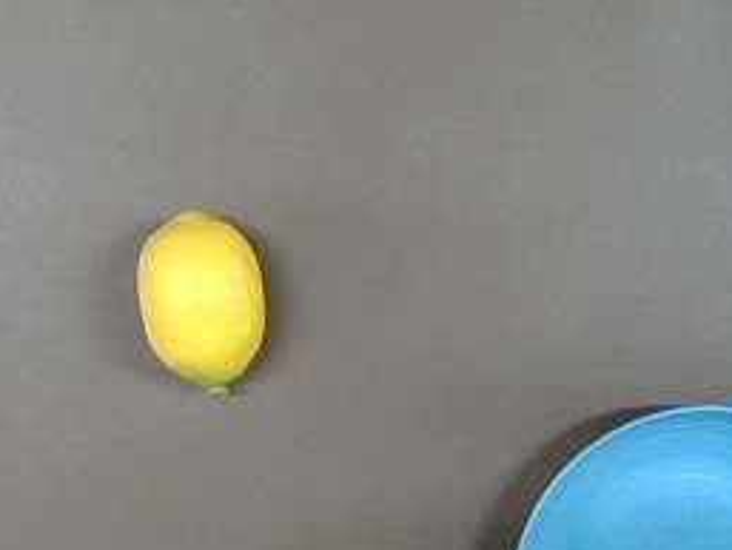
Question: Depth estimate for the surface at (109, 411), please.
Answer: 23.0 in

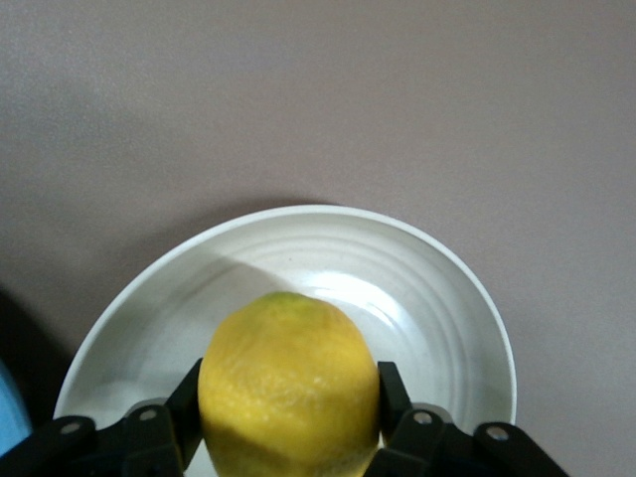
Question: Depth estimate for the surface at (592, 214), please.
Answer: 8.4 in

